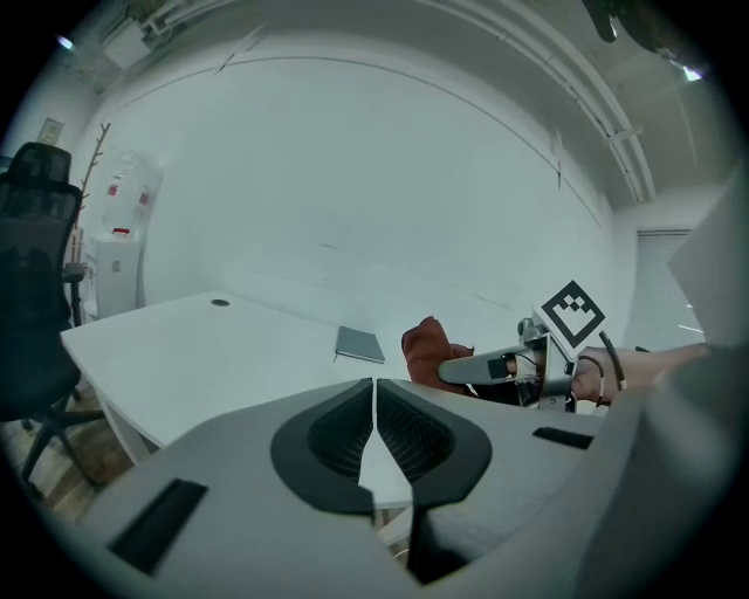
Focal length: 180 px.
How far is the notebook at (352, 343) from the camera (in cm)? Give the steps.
Actual size ≈ 15.8 cm
Endpoints: (336, 342), (380, 347)
Size in the image = √((380 - 336)² + (347 - 342)²) = 44 px
Distance = focal length × actual size / size in the image = 180 × 15.8 / 44 = 64.6 cm
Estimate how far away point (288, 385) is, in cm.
31.4
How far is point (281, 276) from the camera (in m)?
0.68
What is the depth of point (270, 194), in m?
0.63
